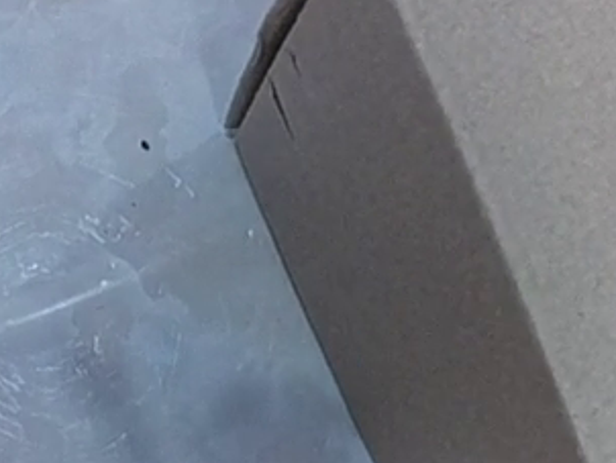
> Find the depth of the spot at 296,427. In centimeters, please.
16.7 centimeters from the camera.
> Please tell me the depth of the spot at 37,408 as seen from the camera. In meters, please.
I'd estimate 0.155 meters.
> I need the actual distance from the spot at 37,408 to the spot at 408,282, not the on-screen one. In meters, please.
approx 0.095 meters
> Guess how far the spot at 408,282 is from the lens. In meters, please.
About 0.113 meters.
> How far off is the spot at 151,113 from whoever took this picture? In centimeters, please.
The camera is 17.6 centimeters from the spot at 151,113.
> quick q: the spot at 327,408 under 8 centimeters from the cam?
nope
